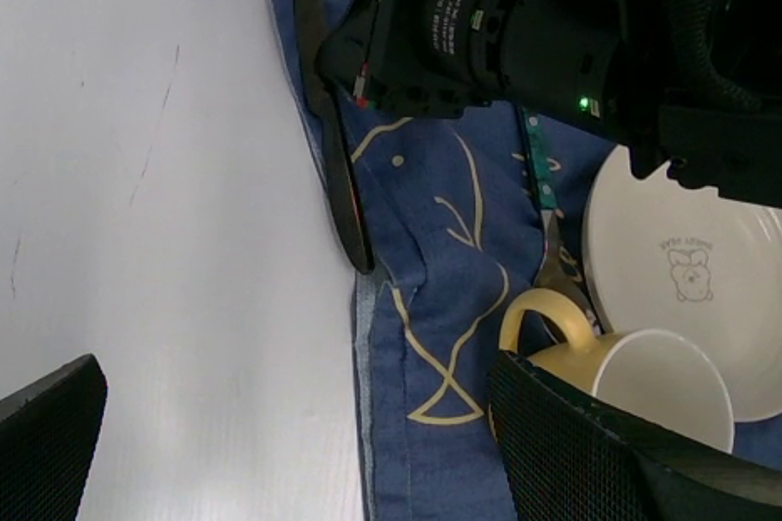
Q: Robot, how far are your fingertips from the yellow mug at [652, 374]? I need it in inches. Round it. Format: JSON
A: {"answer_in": 10}
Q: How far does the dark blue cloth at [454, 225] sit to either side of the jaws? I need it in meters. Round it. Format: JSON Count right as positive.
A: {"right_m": 0.08}
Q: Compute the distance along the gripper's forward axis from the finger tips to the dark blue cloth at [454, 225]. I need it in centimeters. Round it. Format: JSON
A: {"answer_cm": 17}
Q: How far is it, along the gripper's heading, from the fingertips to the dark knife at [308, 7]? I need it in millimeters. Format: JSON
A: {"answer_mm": 277}
